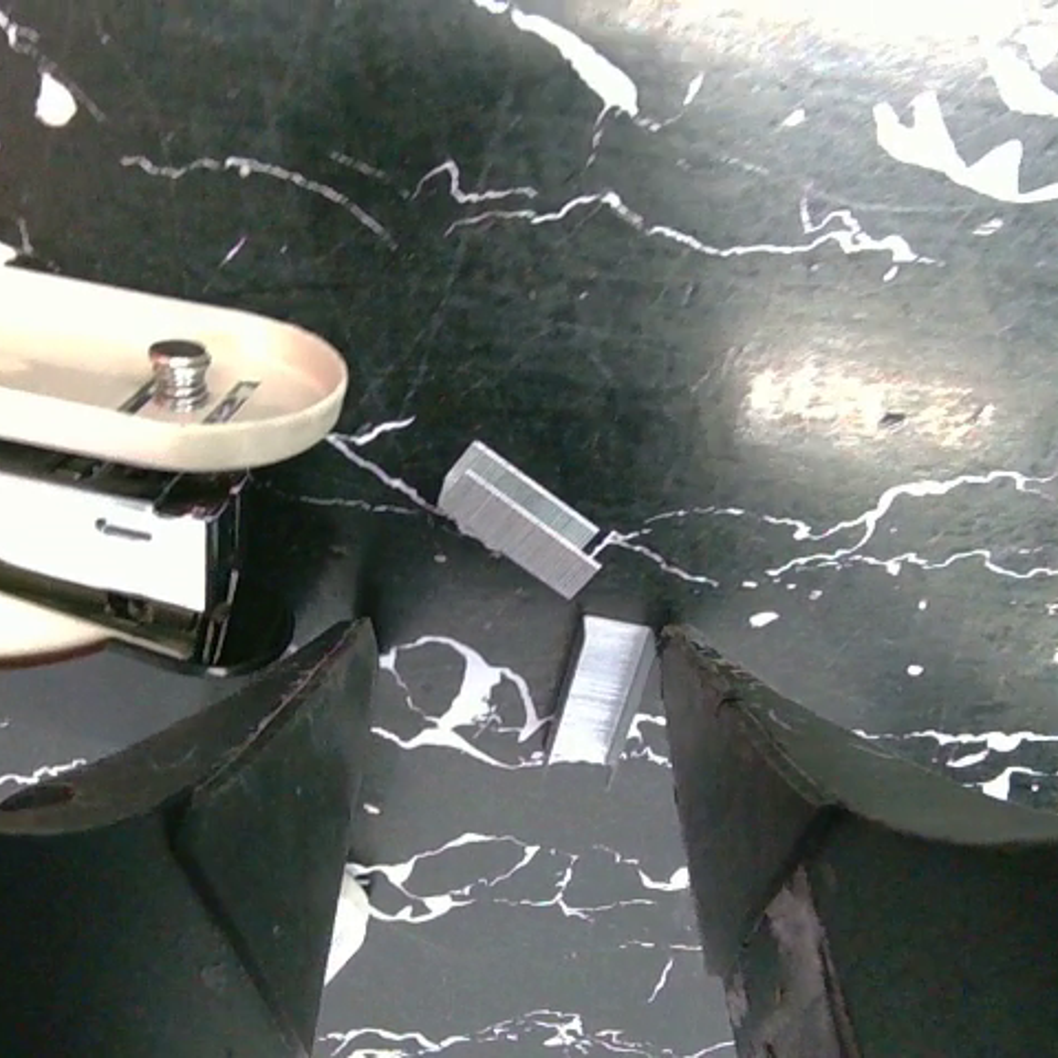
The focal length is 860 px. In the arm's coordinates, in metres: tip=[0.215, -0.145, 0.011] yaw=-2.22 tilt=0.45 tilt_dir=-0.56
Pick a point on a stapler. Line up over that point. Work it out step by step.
Stapler: pixel (40, 490)
Where the gripper would land: (515, 636)
Gap right in the image ≈ -0.064 m
Gap up in the image ≈ 0.036 m
Image right, in the arm's axes = (cos(yaw), sin(yaw)) = (cos(-2.22), sin(-2.22)) = (-0.605, -0.797)
Image up, in the arm's axes = (-sin(yaw), cos(yaw)) = (0.797, -0.605)
Move = gap right · image right + gap up · image up = -0.064 · (-0.605, -0.797) + 0.036 · (0.797, -0.605) = (0.067, 0.029) m
Target = tip + move = (0.215, -0.145) + (0.067, 0.029) = (0.282, -0.116) m
Distance to move = √(0.067² + 0.029²) = 0.073 m
Already lined up (within 0.02 m)? 0.073 ≥ 0.02, so no
